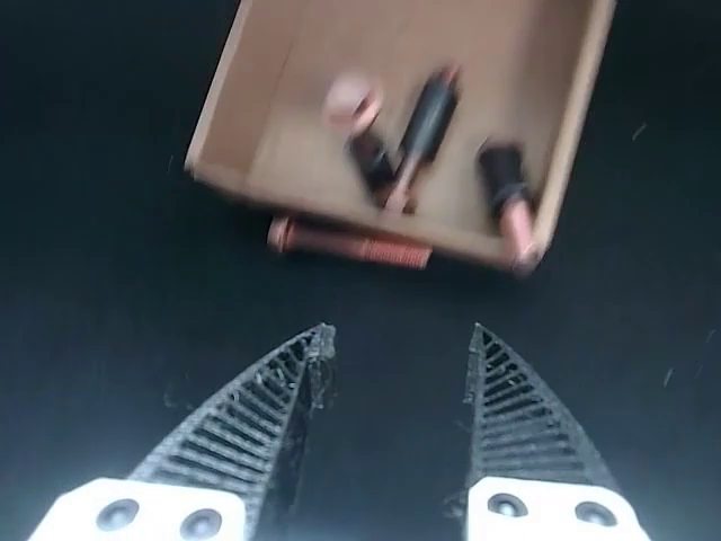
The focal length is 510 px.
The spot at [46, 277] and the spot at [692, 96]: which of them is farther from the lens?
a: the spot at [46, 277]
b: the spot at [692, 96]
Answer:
a
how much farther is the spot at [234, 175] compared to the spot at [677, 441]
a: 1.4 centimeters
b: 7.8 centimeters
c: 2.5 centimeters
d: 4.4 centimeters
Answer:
d
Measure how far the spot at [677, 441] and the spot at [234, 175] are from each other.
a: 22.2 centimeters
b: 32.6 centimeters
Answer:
a
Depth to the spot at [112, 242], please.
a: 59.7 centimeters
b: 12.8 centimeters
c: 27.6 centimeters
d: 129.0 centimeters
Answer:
c
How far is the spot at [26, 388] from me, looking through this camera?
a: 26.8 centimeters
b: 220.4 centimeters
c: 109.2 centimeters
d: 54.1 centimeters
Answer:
a
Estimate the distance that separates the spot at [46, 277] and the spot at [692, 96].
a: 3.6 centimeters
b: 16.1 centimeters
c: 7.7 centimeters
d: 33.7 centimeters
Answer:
d
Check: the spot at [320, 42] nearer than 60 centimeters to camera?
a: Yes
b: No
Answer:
a
